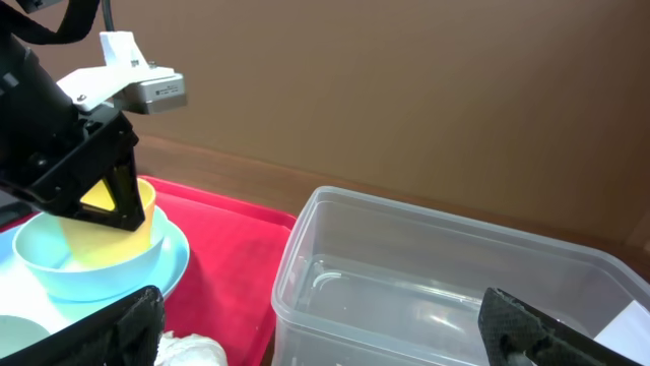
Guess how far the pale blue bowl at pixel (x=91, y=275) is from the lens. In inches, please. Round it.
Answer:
The estimated depth of the pale blue bowl at pixel (x=91, y=275) from the camera is 10 in.
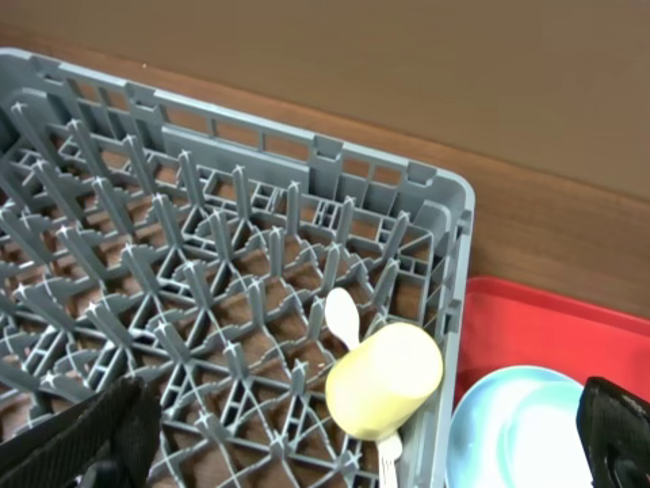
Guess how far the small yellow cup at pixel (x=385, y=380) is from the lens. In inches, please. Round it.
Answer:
The estimated depth of the small yellow cup at pixel (x=385, y=380) from the camera is 12 in.
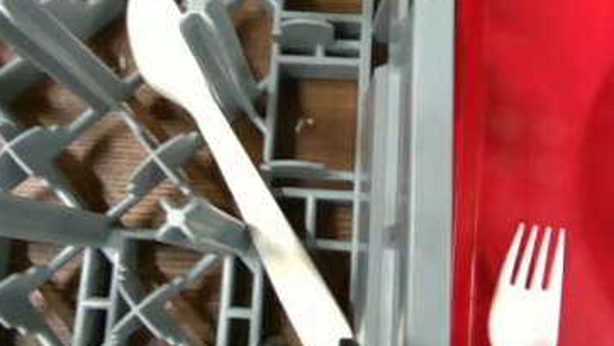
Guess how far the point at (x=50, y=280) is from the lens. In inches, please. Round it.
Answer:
The estimated depth of the point at (x=50, y=280) from the camera is 8 in.
